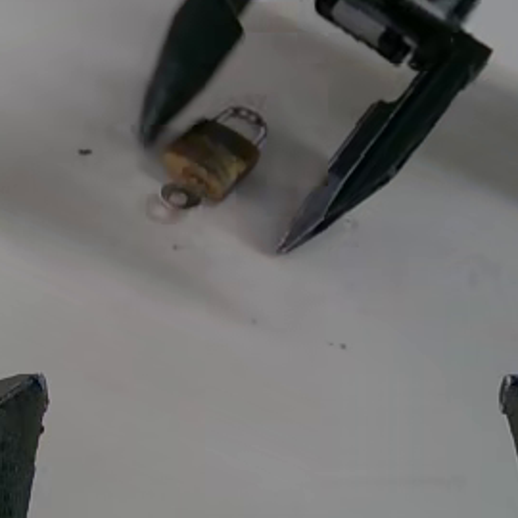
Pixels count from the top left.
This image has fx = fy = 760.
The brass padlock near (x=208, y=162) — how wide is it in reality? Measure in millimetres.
23 mm

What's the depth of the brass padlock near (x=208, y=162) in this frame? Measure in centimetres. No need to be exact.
24 cm

